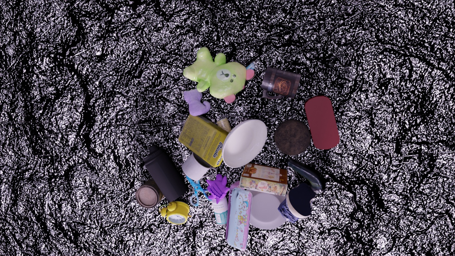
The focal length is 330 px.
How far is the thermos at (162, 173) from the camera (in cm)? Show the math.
Edge pixels: (149, 148), (180, 196)
Real size across the view ≈ 20.5 cm
Apparent size = √((180 - 149)² + (196 - 148)²) = 57 px
Depth = focal length × real size / apparent size = 330 × 20.5 / 57 = 118.7 cm
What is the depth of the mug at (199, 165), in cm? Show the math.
Edge pixels: (190, 154), (216, 173)
Real size across the view ≈ 11.0 cm
Apparent size = √((216 - 190)² + (173 - 154)²) = 32 px
Depth = focal length × real size / apparent size = 330 × 11.0 / 32 = 113.4 cm
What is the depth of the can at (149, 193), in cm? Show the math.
Edge pixels: (141, 185), (155, 206)
Real size across the view ≈ 9.2 cm
Apparent size = √((155 - 141)² + (206 - 185)²) = 25 px
Depth = focal length × real size / apparent size = 330 × 9.2 / 25 = 121.4 cm
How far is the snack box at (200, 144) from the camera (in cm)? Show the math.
Edge pixels: (180, 133), (222, 160)
Real size across the view ≈ 17.0 cm
Apparent size = √((222 - 180)² + (160 - 133)²) = 50 px
Depth = focal length × real size / apparent size = 330 × 17.0 / 50 = 112.2 cm
